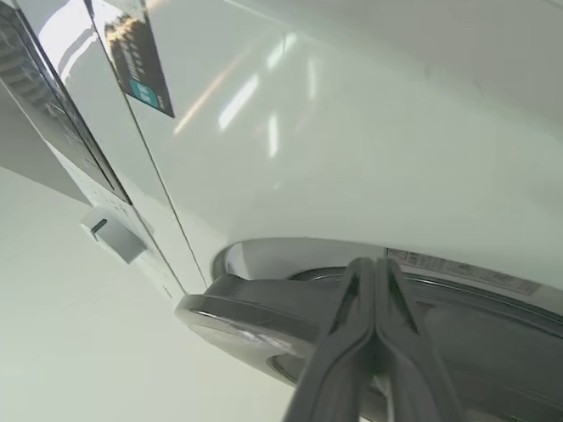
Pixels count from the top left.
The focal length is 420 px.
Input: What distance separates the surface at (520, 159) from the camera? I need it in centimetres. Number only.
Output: 9.8
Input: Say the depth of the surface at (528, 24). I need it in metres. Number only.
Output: 0.091
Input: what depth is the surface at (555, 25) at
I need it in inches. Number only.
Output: 3.5
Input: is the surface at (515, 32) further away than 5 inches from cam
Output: No.
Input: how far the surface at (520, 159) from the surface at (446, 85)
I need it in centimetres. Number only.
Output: 2.8
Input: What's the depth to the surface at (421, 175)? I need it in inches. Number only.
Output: 4.7
